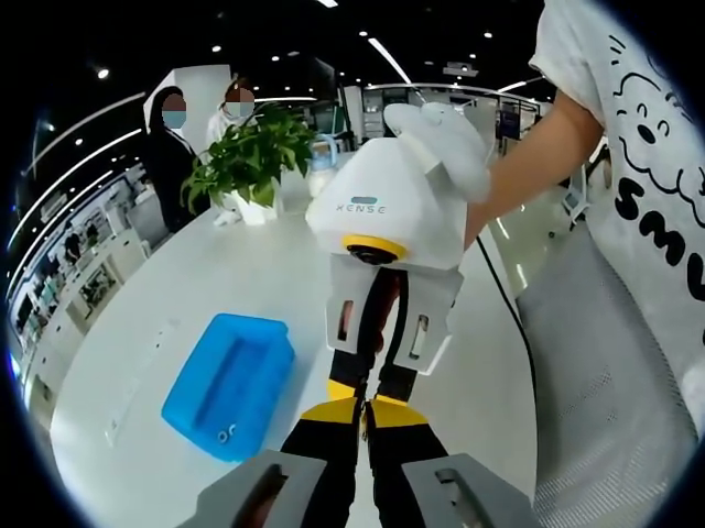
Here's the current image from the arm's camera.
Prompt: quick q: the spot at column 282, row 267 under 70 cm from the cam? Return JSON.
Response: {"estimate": true}

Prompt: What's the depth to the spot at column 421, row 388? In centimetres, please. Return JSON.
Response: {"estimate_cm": 24.0}

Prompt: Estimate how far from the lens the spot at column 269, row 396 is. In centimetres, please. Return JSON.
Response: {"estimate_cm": 21.7}

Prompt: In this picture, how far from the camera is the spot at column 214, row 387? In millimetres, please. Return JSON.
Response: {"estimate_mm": 243}

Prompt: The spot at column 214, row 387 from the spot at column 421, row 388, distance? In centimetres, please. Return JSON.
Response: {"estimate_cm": 26.8}

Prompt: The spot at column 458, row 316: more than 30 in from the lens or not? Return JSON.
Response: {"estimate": false}

